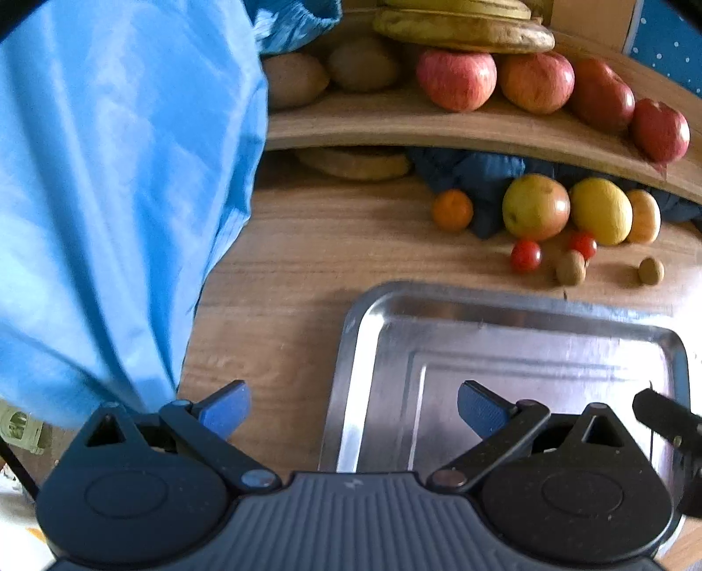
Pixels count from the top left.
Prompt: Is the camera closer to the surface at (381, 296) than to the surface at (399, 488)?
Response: No

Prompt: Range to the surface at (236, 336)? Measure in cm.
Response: 21.6

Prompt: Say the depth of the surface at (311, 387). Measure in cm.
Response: 19.6

